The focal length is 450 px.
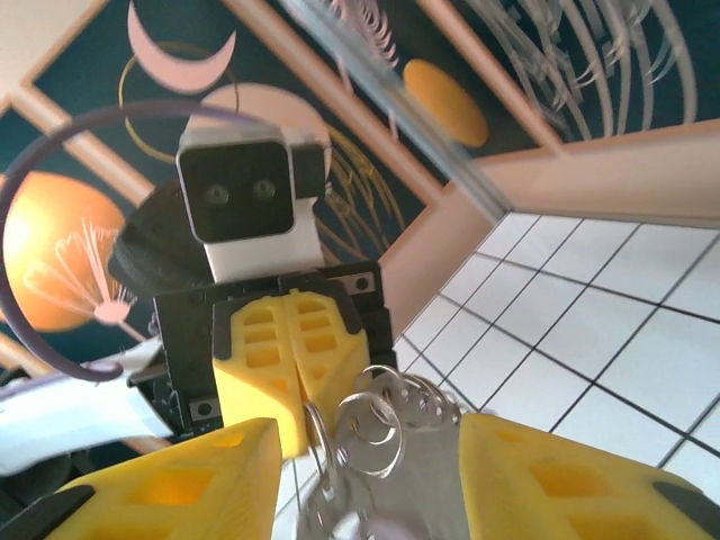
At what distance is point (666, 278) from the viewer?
0.449 meters

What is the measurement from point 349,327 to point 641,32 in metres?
0.381

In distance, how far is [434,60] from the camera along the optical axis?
24.73 inches

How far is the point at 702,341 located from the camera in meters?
0.377

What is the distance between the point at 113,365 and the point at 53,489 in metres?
0.183

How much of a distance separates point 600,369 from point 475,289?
0.990 ft

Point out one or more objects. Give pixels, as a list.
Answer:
- small wire rings [388, 411]

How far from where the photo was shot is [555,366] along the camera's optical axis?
48.4 cm

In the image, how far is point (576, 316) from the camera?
20.07 inches

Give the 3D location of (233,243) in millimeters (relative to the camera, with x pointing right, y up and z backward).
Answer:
(-53, 13, -188)

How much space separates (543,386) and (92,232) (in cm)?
71.9

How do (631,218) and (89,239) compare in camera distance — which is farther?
(89,239)

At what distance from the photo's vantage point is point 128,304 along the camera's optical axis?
2.514 ft

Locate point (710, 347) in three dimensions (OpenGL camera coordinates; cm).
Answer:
(29.3, -6.1, -36.8)

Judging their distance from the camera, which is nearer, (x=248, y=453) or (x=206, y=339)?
(x=248, y=453)

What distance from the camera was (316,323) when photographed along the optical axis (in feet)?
0.523

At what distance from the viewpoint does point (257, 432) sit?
0.081 m

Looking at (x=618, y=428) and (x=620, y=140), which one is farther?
(x=620, y=140)
